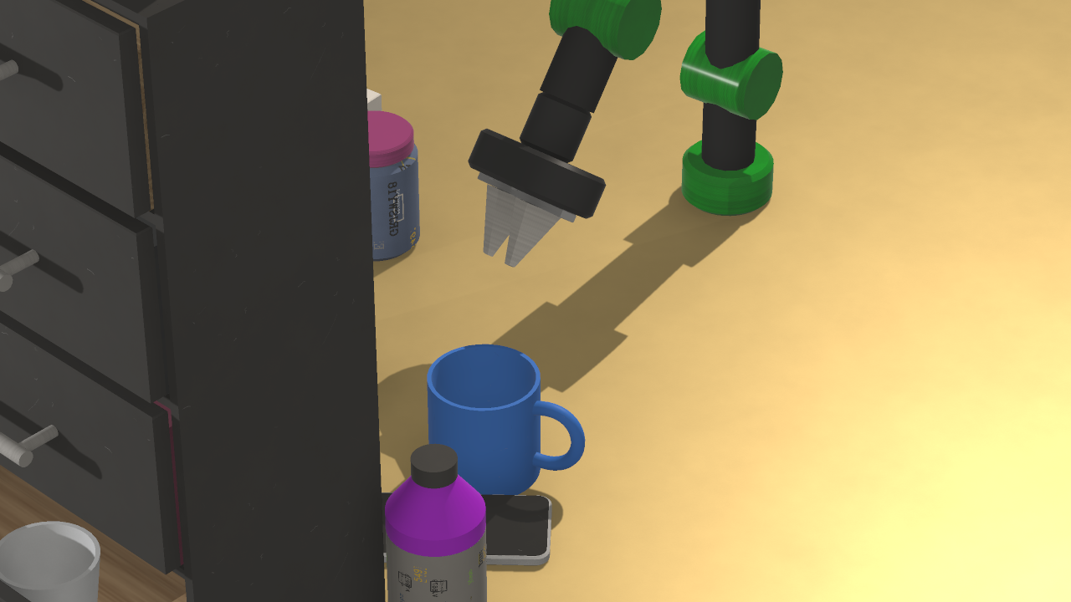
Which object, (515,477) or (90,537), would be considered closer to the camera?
(90,537)

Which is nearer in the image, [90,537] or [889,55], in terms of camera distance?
[90,537]

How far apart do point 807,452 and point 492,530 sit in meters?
0.243

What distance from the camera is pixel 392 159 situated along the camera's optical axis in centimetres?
238.6

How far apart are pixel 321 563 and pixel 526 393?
0.265m

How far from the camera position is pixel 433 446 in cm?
202.2

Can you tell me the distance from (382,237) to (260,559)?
0.510 meters

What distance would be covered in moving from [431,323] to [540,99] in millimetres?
217

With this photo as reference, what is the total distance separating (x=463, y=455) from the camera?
2.171 m

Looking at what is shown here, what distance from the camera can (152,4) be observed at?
170.6 cm

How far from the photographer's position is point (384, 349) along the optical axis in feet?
7.679

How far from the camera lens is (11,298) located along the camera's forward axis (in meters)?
1.901

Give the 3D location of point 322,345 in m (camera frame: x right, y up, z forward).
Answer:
(-0.129, -0.027, 1.917)

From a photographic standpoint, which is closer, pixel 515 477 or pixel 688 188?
pixel 515 477

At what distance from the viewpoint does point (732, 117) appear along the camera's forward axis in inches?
96.51

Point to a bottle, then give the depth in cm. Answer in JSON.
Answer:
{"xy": [436, 533], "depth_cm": 200.8}

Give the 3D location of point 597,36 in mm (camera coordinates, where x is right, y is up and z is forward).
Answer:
(44, 187, 2233)

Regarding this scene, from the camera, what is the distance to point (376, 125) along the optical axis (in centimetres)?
240.9
